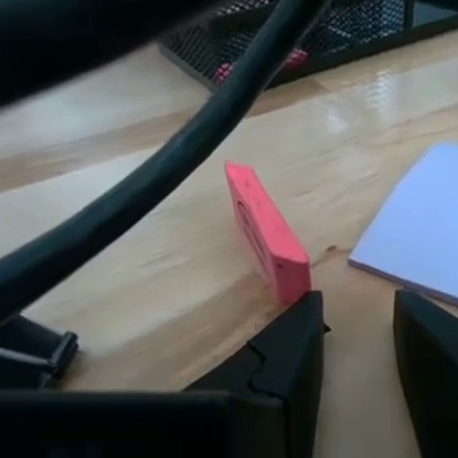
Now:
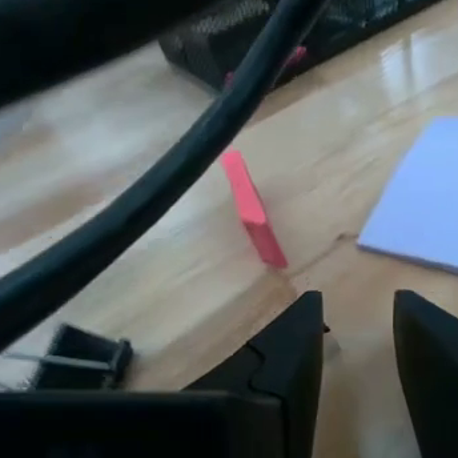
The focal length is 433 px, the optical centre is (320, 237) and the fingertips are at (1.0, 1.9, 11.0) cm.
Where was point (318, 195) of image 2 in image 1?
[308, 202]
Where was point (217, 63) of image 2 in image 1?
[214, 47]
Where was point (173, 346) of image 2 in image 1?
[130, 346]
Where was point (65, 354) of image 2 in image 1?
out of view
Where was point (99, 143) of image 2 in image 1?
[61, 114]
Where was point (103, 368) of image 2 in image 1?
[40, 363]
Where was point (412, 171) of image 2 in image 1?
[412, 192]
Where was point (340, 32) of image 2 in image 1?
[340, 45]
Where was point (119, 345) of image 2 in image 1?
[63, 338]
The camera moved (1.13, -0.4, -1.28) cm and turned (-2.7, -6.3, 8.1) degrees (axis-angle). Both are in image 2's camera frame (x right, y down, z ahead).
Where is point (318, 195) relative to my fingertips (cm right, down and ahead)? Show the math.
In image 1: (308, 202)
Lens distortion: small
With the camera's turn undone = (308, 202) rotated by (2.7, 6.3, -8.1) degrees = (349, 180)
Parallax in x = 349 − 318 = 31 px
Pixels from centre = 349 − 320 = 29 px
Depth = (focal length × move right − pixels from centre × move ahead) / parallax = (433 × 1.13 − 29 × (-1.28)) / 31 = (489.29 − (-37.12)) / 31 = 526.41 / 31 = 17.0 cm
Right of the camera = (x − centre x) × depth / focal length = (318 − 320) × 17.0 / 433 = -0.1 cm
Down from the camera = (y − centre y) × depth / focal length = (195 − 237) × 17.0 / 433 = -1.6 cm
From the fingertips = (right, down, depth) − fingertips = (-0.1, -1.6, 17.0) − (1.0, 1.9, 11.0) = (-1.1, -3.5, 6.0) cm
Between the fingers? no
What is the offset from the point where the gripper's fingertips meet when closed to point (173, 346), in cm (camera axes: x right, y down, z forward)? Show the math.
In image 1: (130, 346)
Lens distortion: small
With the camera's turn undone = (130, 346) rotated by (2.7, 6.3, -8.1) degrees = (201, 342)
Parallax in x = 201 − 173 = 28 px
Pixels from centre = 201 − 320 = -119 px
Depth = (focal length × move right − pixels from centre × move ahead) / parallax = (433 × 1.13 − (-119) × (-1.28)) / 28 = (489.29 − 152.32) / 28 = 336.97 / 28 = 12.0 cm
Right of the camera = (x − centre x) × depth / focal length = (173 − 320) × 12.0 / 433 = -4.1 cm
Down from the camera = (y − centre y) × depth / focal length = (346 − 237) × 12.0 / 433 = 3.0 cm
From the fingertips = (right, down, depth) − fingertips = (-4.1, 3.0, 12.0) − (1.0, 1.9, 11.0) = (-5.1, 1.1, 1.0) cm
Between the fingers? no
